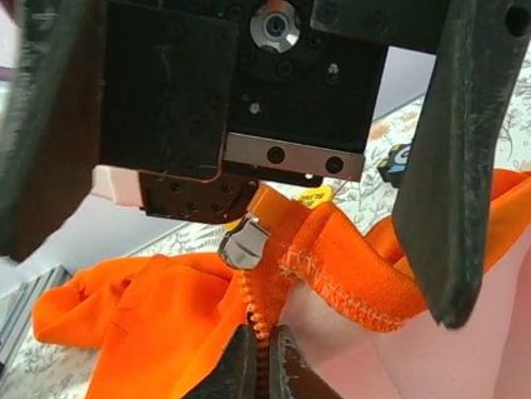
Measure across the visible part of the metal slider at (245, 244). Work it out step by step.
Actual size ≈ 1.3 cm
Edge pixels: (227, 263), (263, 227)
Size in the image = √((263 − 227)² + (263 − 227)²) = 51 px
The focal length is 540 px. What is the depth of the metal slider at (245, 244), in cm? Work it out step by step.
Depth = focal length × actual size / size in the image = 540 × 1.3 / 51 = 13.8 cm
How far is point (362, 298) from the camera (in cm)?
13.9
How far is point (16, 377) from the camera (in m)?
0.625
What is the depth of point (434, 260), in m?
0.116
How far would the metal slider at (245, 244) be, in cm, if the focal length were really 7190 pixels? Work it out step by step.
Depth = focal length × actual size / size in the image = 7190 × 1.3 / 51 = 183.3 cm
